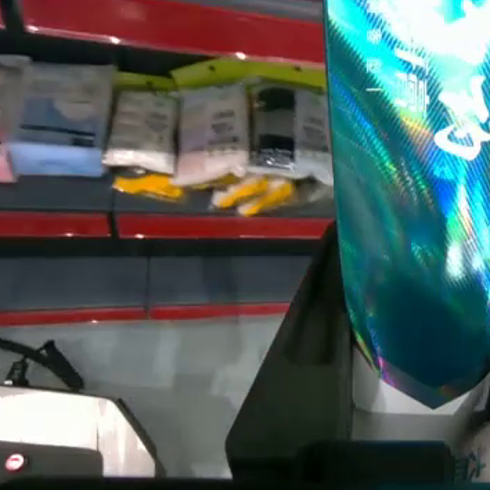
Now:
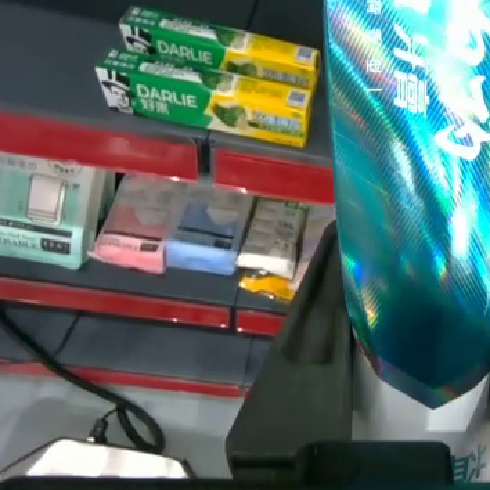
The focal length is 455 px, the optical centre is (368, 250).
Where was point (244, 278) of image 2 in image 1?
[117, 179]
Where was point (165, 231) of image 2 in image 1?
[4, 132]
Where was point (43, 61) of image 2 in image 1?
out of view
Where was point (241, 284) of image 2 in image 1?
[115, 186]
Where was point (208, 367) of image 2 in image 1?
[103, 292]
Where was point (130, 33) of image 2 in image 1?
out of view
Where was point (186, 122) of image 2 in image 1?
out of view
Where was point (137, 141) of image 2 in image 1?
out of view
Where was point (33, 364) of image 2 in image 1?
out of view
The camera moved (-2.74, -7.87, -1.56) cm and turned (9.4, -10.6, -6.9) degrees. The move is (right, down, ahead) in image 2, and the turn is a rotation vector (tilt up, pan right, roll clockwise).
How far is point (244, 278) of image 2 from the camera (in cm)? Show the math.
Same point in image 1: (117, 179)
Lens distortion: small
Without the rotation = (117, 179) rotated by (-9.4, 10.6, 6.9) degrees = (225, 235)
Shift in y = 235 − 278 = -43 px
Pixels from centre = 235 − 250 = -15 px
Depth = (focal length × move down − pixels from centre × move ahead) ÷ shift = (455 × (-7.87) − (-15) × (-1.56)) ÷ (-43) = (-3580.85 − 23.4) ÷ (-43) = -3604.25 ÷ (-43) = 83.8 cm
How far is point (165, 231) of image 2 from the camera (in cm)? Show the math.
Same point in image 1: (4, 132)
Lens distortion: small
Without the rotation = (4, 132) rotated by (-9.4, 10.6, 6.9) degrees = (144, 186)
Shift in y = 186 − 231 = -45 px
Pixels from centre = 186 − 250 = -64 px
Depth = (focal length × move down − pixels from centre × move ahead) ÷ shift = (455 × (-7.87) − (-64) × (-1.56)) ÷ (-45) = (-3580.85 − 99.84) ÷ (-45) = -3680.69 ÷ (-45) = 81.8 cm
